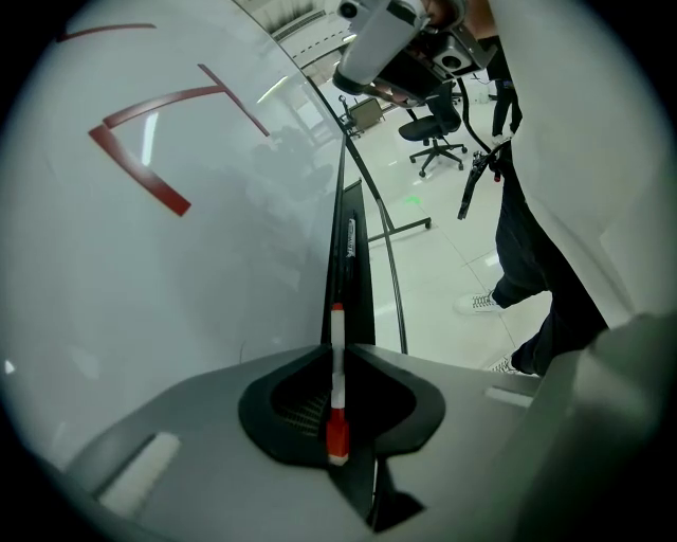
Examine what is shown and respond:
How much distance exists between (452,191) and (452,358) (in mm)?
1449

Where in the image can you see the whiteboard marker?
[335,428]

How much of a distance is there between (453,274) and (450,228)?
42.2 cm

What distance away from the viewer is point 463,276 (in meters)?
0.894

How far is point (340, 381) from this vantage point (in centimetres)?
10.2

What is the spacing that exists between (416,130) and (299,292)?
79.19 inches

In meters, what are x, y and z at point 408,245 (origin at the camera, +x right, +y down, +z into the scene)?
(0.561, -0.183, 1.227)

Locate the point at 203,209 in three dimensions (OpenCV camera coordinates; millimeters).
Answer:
(-80, -35, 74)

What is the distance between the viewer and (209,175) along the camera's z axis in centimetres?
8.0

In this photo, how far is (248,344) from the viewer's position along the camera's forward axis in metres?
0.079

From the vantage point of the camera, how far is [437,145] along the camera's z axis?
143.0 centimetres

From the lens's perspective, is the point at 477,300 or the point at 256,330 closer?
the point at 256,330

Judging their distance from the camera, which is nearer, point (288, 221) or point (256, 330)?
point (256, 330)

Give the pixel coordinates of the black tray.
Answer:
(362, 284)

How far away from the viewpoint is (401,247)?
1.248 meters

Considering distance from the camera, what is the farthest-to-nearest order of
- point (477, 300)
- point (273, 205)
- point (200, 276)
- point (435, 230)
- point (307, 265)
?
1. point (435, 230)
2. point (477, 300)
3. point (307, 265)
4. point (273, 205)
5. point (200, 276)

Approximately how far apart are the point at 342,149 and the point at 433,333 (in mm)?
1028

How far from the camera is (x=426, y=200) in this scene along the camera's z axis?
53.91 inches

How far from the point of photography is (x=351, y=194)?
272 millimetres
